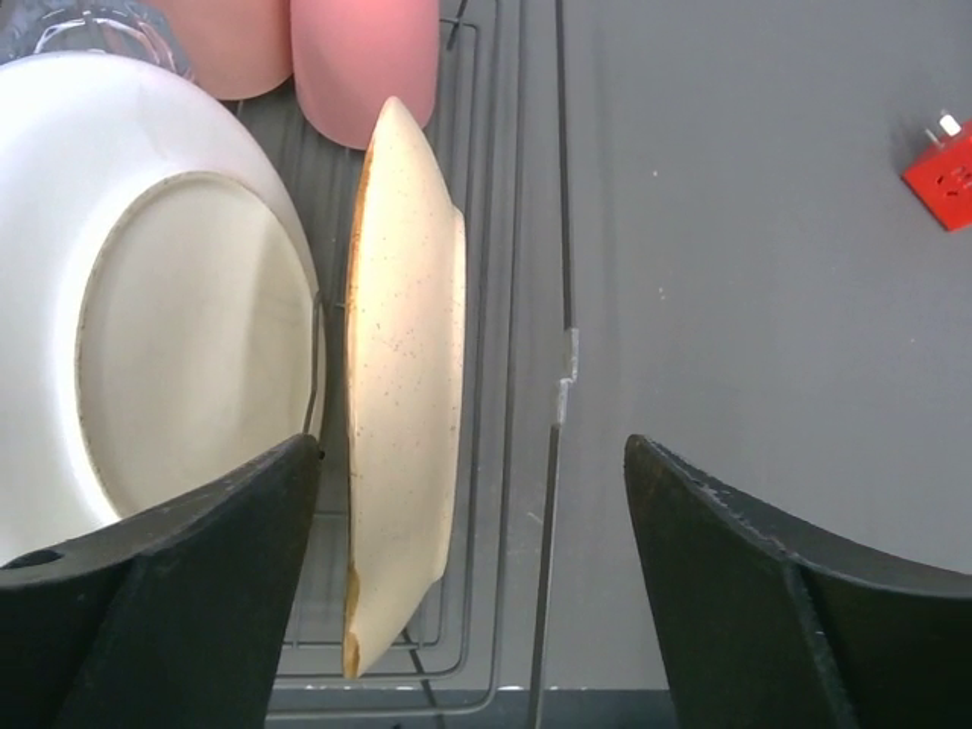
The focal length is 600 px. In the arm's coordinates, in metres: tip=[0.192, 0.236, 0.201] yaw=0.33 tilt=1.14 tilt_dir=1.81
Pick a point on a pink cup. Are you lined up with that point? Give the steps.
Pink cup: at (362, 52)
Going straight down, the gripper lands at: (451, 462)
Offset right in the picture: about -0.036 m
Offset up in the picture: about 0.190 m
Picture right, in the arm's axes = (cos(yaw), sin(yaw)) = (cos(0.33), sin(0.33)) = (0.946, 0.324)
Picture up, in the arm's axes = (-sin(yaw), cos(yaw)) = (-0.324, 0.946)
Move = offset right * picture right + offset up * picture up = -0.036 * (0.946, 0.324) + 0.190 * (-0.324, 0.946) = (-0.096, 0.168) m
Goal = tip + move = (0.192, 0.236) + (-0.096, 0.168) = (0.096, 0.404) m
Length of the move = sqrt((-0.096)^2 + 0.168^2) = 0.193 m
Lined up (within 0.02 m)? 0.193 >= 0.02, so no
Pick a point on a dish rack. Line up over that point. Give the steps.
Dish rack: at (427, 659)
Going straight down, the gripper lands at: (451, 462)
Offset right in the picture: about 0.014 m (measured parallel to the ground, though from here the point appears left of the landing spot)
Offset up in the picture: about -0.088 m
Picture right, in the arm's axes = (cos(yaw), sin(yaw)) = (cos(0.33), sin(0.33)) = (0.946, 0.324)
Picture up, in the arm's axes = (-sin(yaw), cos(yaw)) = (-0.324, 0.946)
Move = offset right * picture right + offset up * picture up = 0.014 * (0.946, 0.324) + (-0.088) * (-0.324, 0.946) = (0.042, -0.079) m
Goal = tip + move = (0.192, 0.236) + (0.042, -0.079) = (0.234, 0.157) m
Length of the move = sqrt(0.042^2 + (-0.079)^2) = 0.089 m
Lined up to begin with (within 0.02 m)? 0.089 >= 0.02, so no
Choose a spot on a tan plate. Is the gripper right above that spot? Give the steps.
Tan plate: at (406, 266)
Going straight down, the gripper lands at: (451, 462)
Offset right in the picture: about -0.018 m
Offset up in the picture: about 0.047 m
Picture right, in the arm's axes = (cos(yaw), sin(yaw)) = (cos(0.33), sin(0.33)) = (0.946, 0.324)
Picture up, in the arm's axes = (-sin(yaw), cos(yaw)) = (-0.324, 0.946)
Move = offset right * picture right + offset up * picture up = -0.018 * (0.946, 0.324) + 0.047 * (-0.324, 0.946) = (-0.032, 0.039) m
Goal = tip + move = (0.192, 0.236) + (-0.032, 0.039) = (0.160, 0.275) m
Length of the move = sqrt((-0.032)^2 + 0.039^2) = 0.050 m
Lined up (within 0.02 m)? 0.050 >= 0.02, so no
